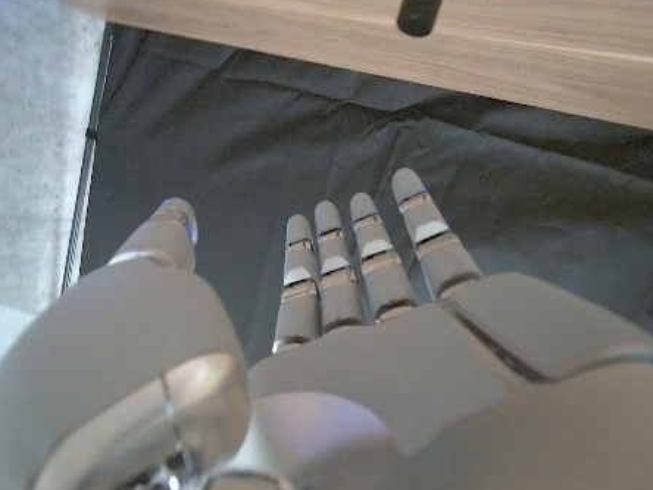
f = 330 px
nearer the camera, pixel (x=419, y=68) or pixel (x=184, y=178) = pixel (x=419, y=68)
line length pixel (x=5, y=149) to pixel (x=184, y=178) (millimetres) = 430
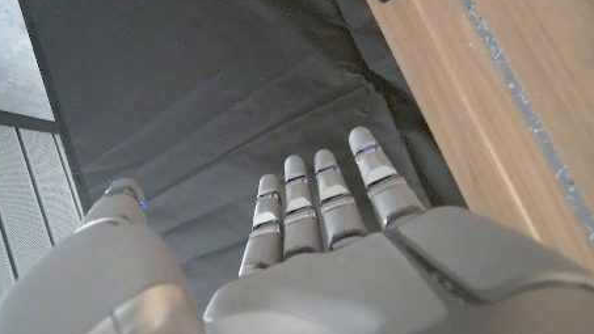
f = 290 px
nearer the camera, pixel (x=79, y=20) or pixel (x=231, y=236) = pixel (x=231, y=236)
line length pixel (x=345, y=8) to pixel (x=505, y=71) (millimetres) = 382
